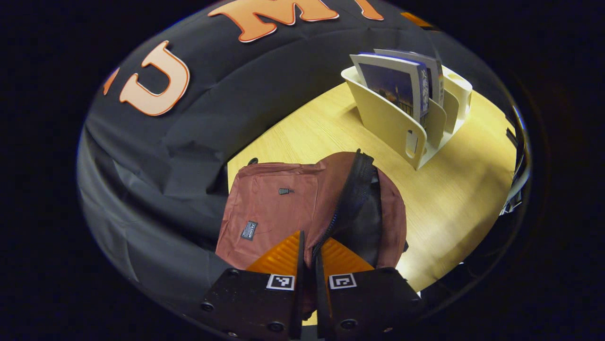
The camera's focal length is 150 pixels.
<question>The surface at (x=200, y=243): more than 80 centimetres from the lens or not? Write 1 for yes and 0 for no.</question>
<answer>0</answer>
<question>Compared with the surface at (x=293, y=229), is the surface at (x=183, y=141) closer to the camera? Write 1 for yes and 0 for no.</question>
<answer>0</answer>
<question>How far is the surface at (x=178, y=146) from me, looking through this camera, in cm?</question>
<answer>46.1 centimetres</answer>
